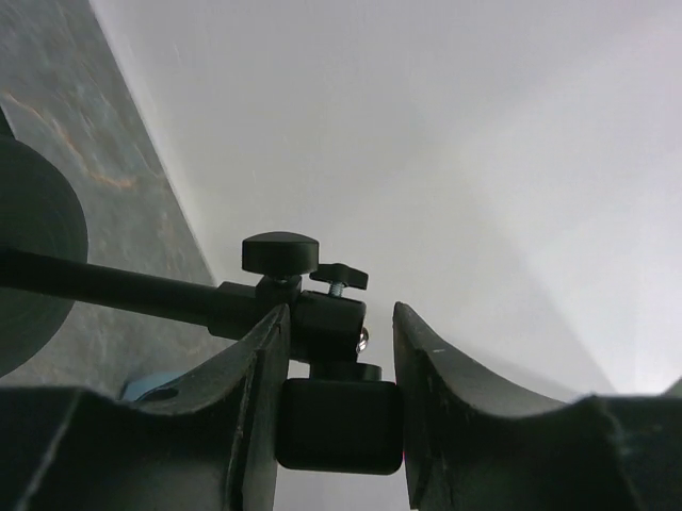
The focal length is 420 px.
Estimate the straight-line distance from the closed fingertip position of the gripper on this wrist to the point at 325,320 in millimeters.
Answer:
10

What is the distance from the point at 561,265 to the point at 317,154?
42.4 centimetres

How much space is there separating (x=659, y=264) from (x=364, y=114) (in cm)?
52.4

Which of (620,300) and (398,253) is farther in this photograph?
(620,300)

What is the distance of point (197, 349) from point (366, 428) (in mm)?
566

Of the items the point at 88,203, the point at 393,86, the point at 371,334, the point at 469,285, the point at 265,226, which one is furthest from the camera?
the point at 371,334

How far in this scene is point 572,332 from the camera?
798 mm

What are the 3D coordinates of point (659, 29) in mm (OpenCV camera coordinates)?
(304, -222, 404)

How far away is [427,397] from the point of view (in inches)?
3.19

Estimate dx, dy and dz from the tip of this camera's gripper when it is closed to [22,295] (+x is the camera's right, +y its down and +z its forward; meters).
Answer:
(-0.148, -0.001, 0.042)

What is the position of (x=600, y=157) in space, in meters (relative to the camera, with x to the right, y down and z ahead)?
(0.313, -0.124, 0.512)

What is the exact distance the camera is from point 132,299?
0.17m

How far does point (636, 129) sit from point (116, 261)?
0.60 meters

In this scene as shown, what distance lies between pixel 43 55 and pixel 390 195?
1.301 feet

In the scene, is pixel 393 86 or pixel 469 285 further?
pixel 469 285

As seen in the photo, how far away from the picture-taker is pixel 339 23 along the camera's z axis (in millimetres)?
418

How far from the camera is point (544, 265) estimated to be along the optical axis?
0.66m

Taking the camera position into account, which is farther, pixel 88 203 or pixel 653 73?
pixel 653 73

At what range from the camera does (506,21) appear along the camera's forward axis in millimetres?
409

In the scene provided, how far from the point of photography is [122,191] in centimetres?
43.4

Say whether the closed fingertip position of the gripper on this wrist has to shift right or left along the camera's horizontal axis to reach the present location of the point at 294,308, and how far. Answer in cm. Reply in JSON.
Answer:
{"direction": "left", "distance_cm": 1.8}

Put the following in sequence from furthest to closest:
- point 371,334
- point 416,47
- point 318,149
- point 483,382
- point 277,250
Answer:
point 371,334
point 318,149
point 416,47
point 277,250
point 483,382

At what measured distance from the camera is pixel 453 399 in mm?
67

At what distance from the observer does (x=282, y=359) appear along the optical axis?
114mm

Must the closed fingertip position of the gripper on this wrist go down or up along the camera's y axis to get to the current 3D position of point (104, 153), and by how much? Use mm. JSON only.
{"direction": "up", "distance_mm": 120}

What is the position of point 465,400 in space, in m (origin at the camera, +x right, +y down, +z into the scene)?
(0.018, 0.022, 0.064)
